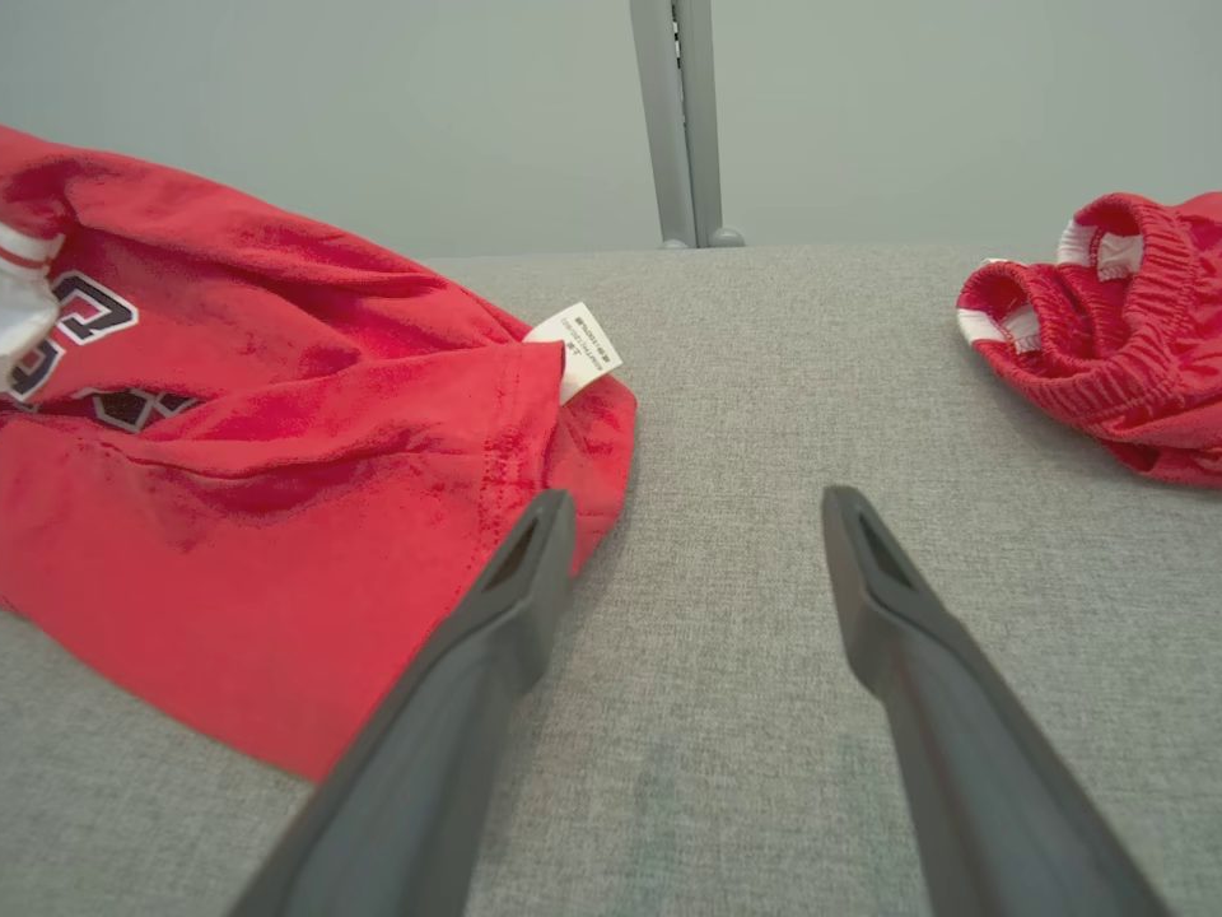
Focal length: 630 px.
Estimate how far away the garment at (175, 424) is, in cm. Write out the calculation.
Actual span ~ 14.9 cm
Endpoints: (65, 646), (282, 213)
Apparent span = sqrt((282 - 65)**2 + (646 - 213)**2) = 484 px
Depth = focal length * actual span / apparent span = 630 * 14.9 / 484 = 19.4 cm
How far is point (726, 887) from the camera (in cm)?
12.6
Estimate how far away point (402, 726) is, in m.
0.063
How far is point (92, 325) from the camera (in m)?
0.215
